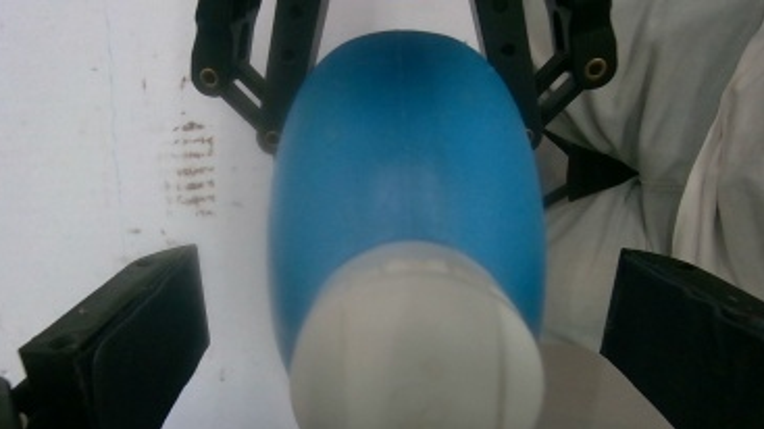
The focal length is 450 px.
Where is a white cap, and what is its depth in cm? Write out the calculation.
Location: (417, 371)
Endpoints: (290, 370), (542, 370)
Span in pixels = 542 − 290 = 252 px
Physical span ≈ 3.7 cm
Distance = focal length × physical span ÷ span in pixels = 450 × 3.7 ÷ 252 = 6.6 cm
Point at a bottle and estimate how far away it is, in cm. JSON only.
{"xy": [386, 425], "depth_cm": 6.4}
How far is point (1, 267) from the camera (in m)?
0.367
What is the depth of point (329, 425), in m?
0.067
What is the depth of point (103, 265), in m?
0.363
